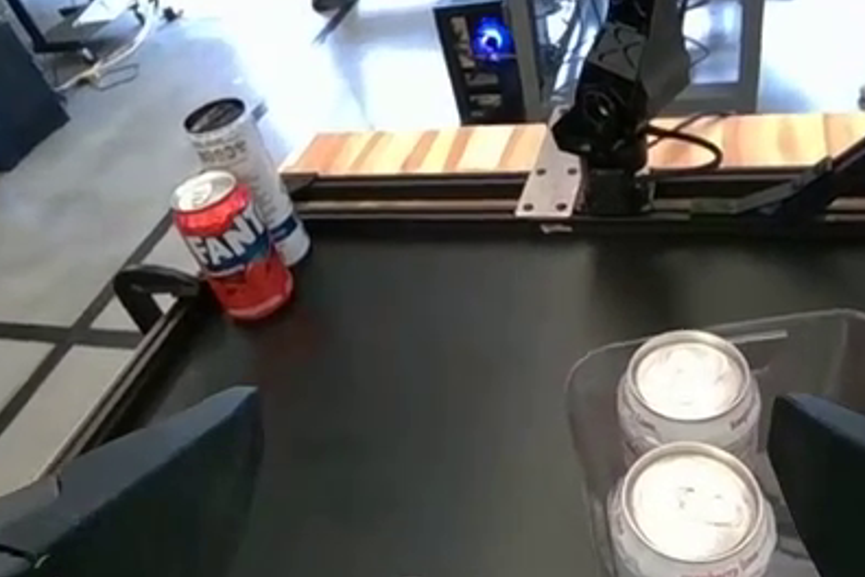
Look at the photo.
Q1. Check whether the width of the silver lid near (689,370) is under 0.1 meters.
a) Yes
b) No
A1. a) Yes

Q2. Which is at less depth: the silver lid near (689,370) or the white can near (221,130)?
a) the white can
b) the silver lid
A2. b) the silver lid

Q3. Find the distance between the white-and-red can near (693,527) and the camera.
a) 0.192 meters
b) 0.279 meters
A3. b) 0.279 meters

Q4. Measure the white-and-red can near (693,527) to the silver lid near (689,370), straight line.
a) 0.086 meters
b) 0.185 meters
c) 0.271 meters
d) 0.126 meters
A4. a) 0.086 meters

